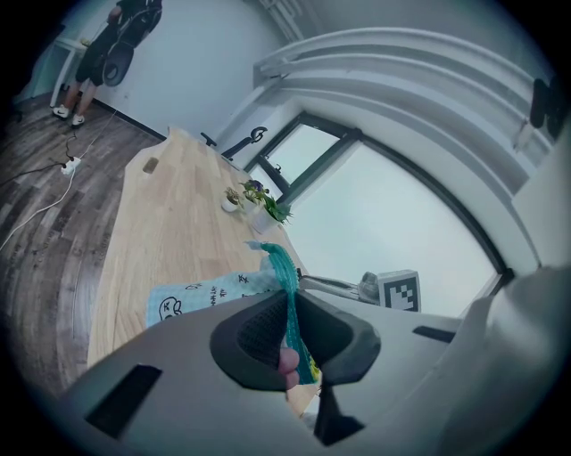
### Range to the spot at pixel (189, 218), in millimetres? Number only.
309

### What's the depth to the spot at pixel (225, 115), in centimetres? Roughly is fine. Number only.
182

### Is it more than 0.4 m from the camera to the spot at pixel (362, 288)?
No

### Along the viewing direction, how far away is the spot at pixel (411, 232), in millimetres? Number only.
733

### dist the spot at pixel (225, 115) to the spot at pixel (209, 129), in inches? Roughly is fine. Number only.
15

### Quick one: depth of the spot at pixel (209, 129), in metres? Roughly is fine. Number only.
1.86

